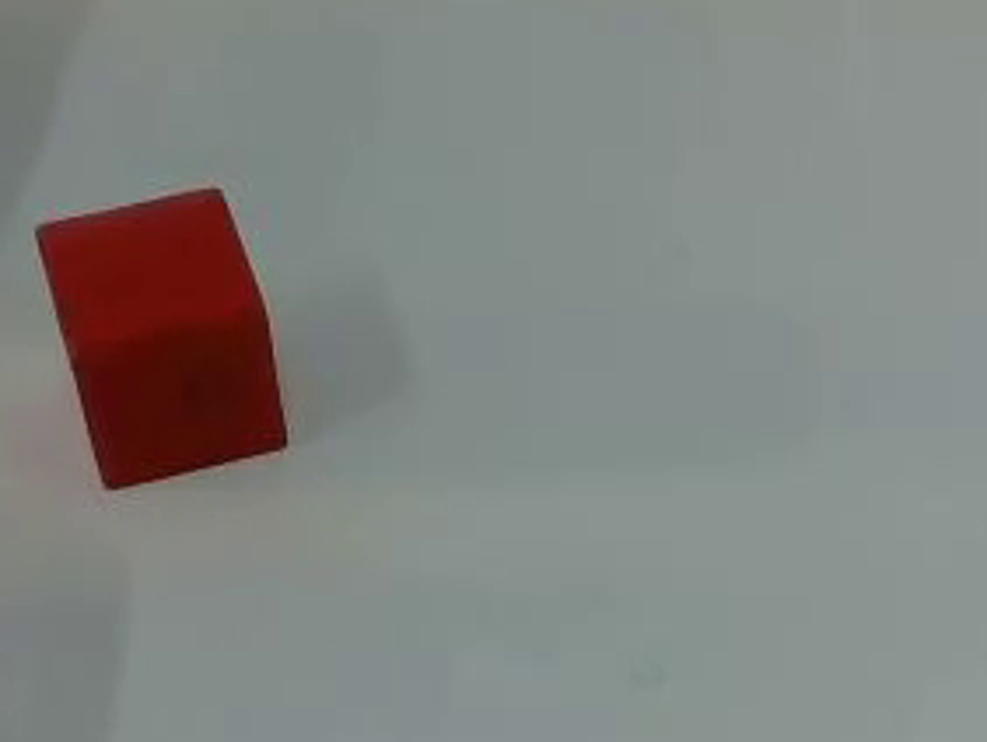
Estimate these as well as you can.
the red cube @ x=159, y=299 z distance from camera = 51.6 cm
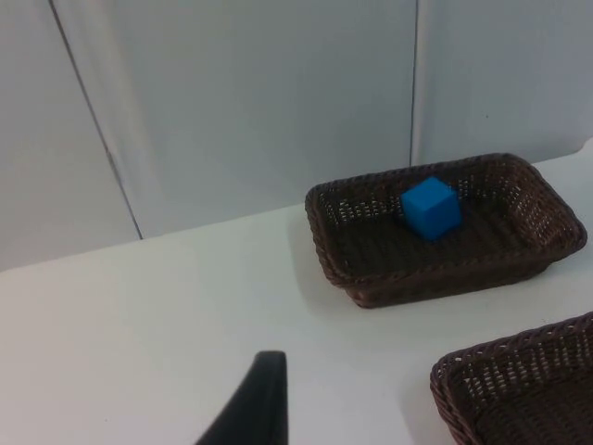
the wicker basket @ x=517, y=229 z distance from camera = 71.2 cm
